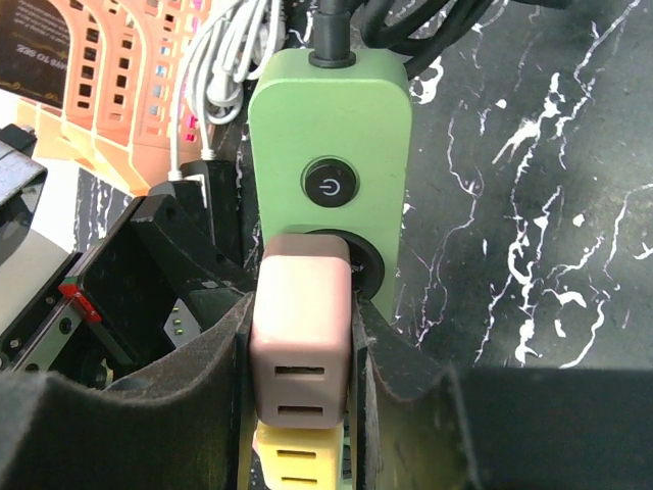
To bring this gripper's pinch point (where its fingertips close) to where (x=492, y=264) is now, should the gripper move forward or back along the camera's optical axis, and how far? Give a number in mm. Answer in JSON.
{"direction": "forward", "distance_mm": 150}

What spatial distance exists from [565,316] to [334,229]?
0.671 feet

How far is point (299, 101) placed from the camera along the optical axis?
4.44 inches

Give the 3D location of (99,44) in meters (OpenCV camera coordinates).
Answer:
(-0.264, -0.233, 0.514)

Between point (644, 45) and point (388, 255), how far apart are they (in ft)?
0.72

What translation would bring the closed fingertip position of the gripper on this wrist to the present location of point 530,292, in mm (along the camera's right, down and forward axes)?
(139, 12, 135)

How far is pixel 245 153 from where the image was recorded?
451mm

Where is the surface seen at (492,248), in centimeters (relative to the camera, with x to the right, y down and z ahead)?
(11.2, 0.3, 29.8)

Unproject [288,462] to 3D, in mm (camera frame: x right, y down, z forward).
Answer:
(-12, 70, 141)

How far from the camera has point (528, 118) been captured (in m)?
0.28

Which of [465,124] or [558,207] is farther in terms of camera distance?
[465,124]

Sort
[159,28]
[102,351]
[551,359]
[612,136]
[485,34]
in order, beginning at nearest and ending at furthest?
[102,351] < [612,136] < [551,359] < [485,34] < [159,28]

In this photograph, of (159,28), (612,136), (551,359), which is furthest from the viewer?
(159,28)

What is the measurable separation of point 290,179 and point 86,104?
1.675ft

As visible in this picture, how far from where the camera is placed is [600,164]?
10.16 inches

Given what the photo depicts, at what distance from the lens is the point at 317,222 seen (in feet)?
0.45

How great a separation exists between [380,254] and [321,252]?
23mm

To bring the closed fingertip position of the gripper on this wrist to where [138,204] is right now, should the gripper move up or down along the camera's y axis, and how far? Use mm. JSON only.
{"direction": "up", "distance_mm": 37}

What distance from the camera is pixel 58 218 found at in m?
0.72

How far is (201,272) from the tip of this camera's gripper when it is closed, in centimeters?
7.1

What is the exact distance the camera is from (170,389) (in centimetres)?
7.1

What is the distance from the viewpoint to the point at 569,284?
0.27m

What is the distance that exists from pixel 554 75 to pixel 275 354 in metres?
0.26

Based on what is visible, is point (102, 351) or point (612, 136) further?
point (612, 136)

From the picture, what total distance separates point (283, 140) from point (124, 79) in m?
0.44

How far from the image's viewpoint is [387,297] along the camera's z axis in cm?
15.3
